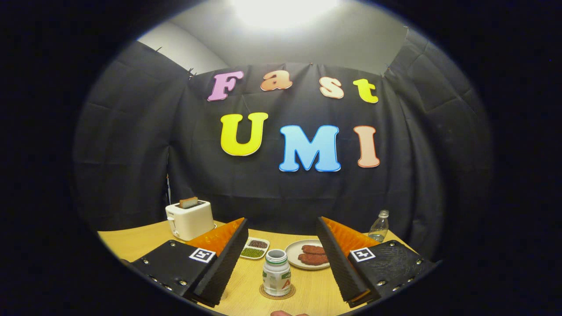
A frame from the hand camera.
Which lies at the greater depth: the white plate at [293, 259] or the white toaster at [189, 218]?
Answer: white toaster
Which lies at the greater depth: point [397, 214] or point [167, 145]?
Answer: point [167, 145]
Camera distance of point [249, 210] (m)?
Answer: 0.727
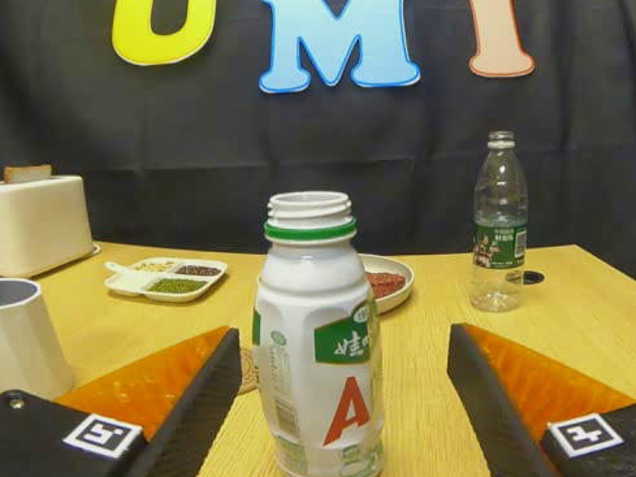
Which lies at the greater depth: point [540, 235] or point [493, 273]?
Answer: point [540, 235]
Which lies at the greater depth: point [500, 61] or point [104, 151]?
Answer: point [104, 151]
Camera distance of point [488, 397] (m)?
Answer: 0.107
